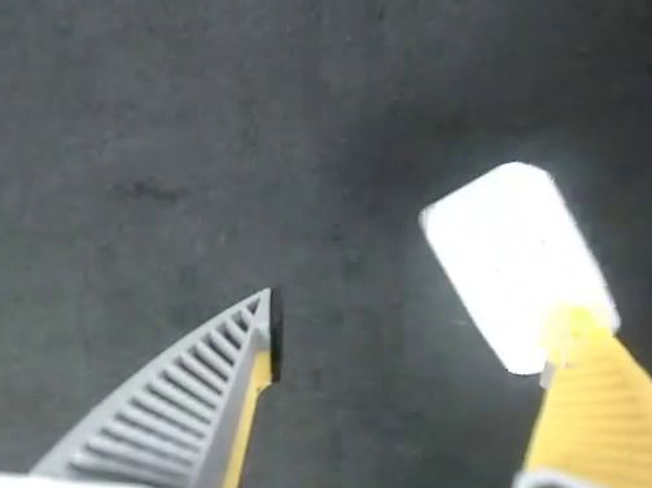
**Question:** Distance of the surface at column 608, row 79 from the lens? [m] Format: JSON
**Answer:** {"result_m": 0.153}

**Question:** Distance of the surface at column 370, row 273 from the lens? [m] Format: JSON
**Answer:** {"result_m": 0.167}

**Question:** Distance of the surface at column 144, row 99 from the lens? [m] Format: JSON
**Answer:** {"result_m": 0.155}

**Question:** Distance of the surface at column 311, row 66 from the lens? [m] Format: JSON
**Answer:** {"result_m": 0.152}

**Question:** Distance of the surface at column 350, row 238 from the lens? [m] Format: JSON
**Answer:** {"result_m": 0.164}

